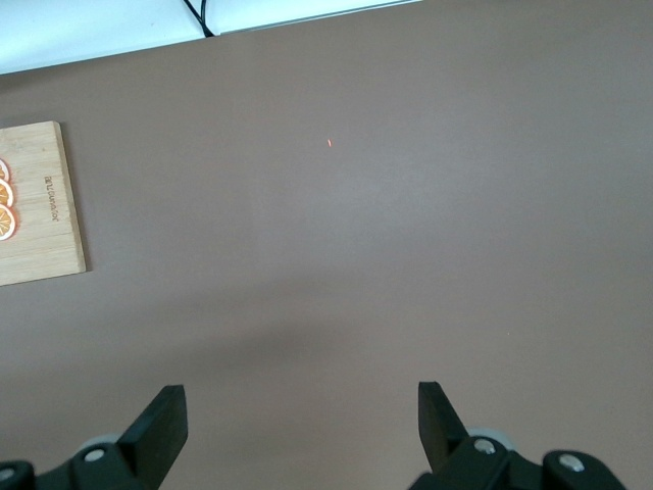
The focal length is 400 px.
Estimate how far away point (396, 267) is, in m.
0.619
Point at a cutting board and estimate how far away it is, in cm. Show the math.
Location: (39, 229)
Endpoints: (18, 127), (43, 278)
Span in pixels = √((43 - 18)² + (278 - 127)²) = 153 px
True span ≈ 23.5 cm
Distance from the camera = focal length × true span / span in pixels = 400 × 23.5 / 153 = 61.4 cm
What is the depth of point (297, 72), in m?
0.609
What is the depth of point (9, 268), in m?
0.611
